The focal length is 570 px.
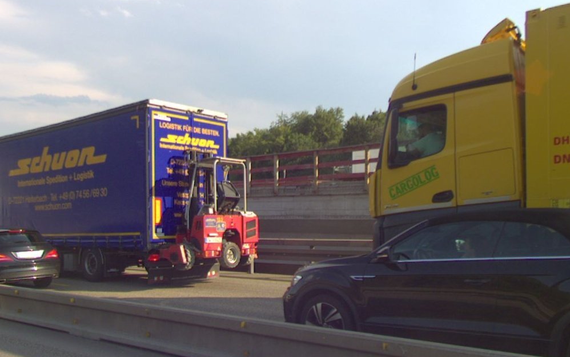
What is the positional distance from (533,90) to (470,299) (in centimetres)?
354

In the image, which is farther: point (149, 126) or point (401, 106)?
point (149, 126)

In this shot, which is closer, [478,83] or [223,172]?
[478,83]

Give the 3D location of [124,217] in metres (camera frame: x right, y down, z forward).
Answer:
(-3.69, 0.86, 12.71)

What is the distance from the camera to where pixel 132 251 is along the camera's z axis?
42.8 ft

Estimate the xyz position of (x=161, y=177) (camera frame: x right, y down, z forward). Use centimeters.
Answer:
(-276, -3, 1250)

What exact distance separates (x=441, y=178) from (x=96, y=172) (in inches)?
334

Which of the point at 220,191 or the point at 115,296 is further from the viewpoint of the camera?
the point at 220,191

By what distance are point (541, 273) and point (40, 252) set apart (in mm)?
9537

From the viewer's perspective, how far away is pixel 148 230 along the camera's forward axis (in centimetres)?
1218

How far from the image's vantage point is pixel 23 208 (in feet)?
50.9

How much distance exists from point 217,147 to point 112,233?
3301mm

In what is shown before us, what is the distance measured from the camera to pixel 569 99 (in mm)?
7240

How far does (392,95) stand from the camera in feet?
28.8

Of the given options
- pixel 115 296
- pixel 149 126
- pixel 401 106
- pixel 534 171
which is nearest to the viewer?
pixel 534 171

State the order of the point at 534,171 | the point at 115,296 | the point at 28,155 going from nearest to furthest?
1. the point at 534,171
2. the point at 115,296
3. the point at 28,155

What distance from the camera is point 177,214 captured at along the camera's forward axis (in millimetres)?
12777

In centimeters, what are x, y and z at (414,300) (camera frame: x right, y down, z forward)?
(121, 112, 544)

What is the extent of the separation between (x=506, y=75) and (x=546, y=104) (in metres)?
0.61

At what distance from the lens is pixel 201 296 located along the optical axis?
1105cm

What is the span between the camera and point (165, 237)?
40.8ft

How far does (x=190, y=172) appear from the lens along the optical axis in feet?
42.7

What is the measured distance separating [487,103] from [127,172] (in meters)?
7.93
